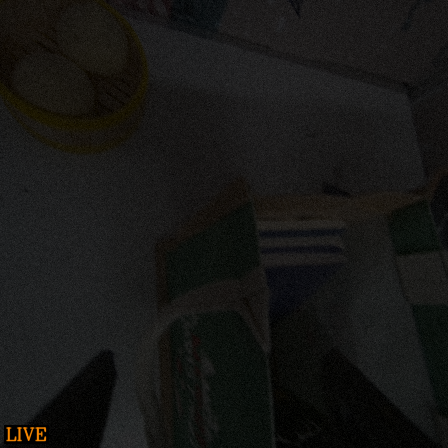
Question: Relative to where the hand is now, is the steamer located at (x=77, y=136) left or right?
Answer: left

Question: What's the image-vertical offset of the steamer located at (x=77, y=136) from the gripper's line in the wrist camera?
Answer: 3.8 centimetres up

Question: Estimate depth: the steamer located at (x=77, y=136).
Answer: 28.5 centimetres

